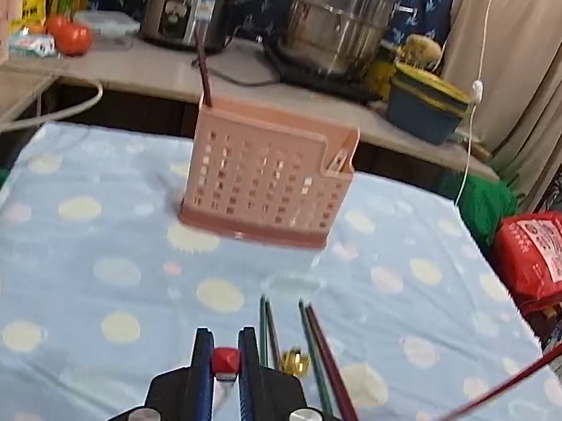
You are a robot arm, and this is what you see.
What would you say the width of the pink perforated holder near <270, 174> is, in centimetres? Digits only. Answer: 17.7
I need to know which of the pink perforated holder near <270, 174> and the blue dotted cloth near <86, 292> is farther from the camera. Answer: pink perforated holder
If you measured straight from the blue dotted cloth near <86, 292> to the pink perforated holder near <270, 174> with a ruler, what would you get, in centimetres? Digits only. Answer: 22.4
